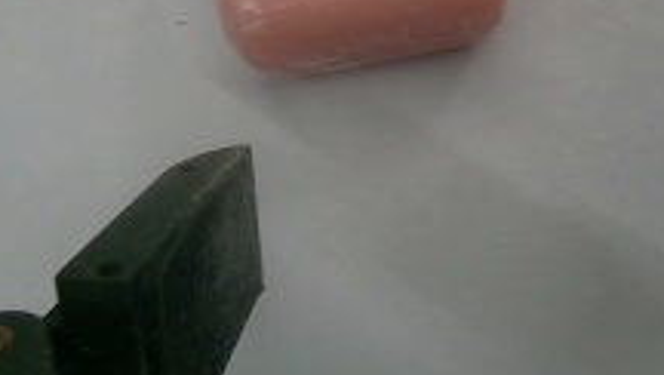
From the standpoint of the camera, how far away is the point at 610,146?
12.6 centimetres

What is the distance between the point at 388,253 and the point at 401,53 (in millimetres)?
39

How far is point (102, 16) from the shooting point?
6.12 inches

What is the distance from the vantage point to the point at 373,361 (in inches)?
5.02

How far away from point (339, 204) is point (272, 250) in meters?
0.016

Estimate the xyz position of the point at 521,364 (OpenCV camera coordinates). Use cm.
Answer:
(3.5, 3.3, 12.2)

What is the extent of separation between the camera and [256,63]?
0.412 feet

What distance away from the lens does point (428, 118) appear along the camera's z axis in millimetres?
135

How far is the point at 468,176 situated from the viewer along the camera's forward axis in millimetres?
131

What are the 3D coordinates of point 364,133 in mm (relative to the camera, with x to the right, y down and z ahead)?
(7, -11, 137)

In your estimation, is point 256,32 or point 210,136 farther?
point 210,136

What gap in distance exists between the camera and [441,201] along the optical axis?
0.430 feet

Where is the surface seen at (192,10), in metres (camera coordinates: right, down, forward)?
(-0.030, -0.039, 0.151)

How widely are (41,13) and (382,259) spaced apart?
0.095 metres

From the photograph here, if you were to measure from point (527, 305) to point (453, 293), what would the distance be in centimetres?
1.4

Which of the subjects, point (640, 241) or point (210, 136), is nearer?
point (640, 241)

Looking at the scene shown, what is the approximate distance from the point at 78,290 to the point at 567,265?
3.46 inches

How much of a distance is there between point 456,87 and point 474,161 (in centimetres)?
1.6

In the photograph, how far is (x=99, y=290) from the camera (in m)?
0.068

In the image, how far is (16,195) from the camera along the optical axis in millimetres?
150
